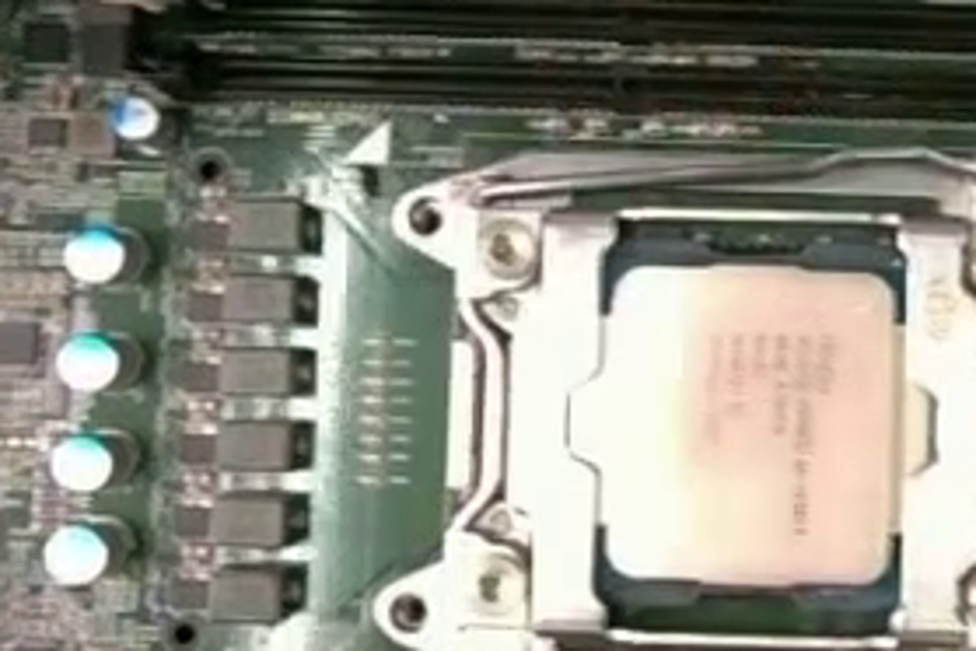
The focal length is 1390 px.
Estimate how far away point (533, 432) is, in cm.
19.1
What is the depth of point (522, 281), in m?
0.192
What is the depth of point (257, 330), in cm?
19.6
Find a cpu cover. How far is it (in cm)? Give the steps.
Position in the image: (512, 442)
Endpoints: (743, 162), (743, 649)
Apparent size = 649 − 162 = 487 px
Physical size ≈ 6.8 cm
Depth = focal length × physical size ÷ apparent size = 1390 × 6.8 ÷ 487 = 19.4 cm
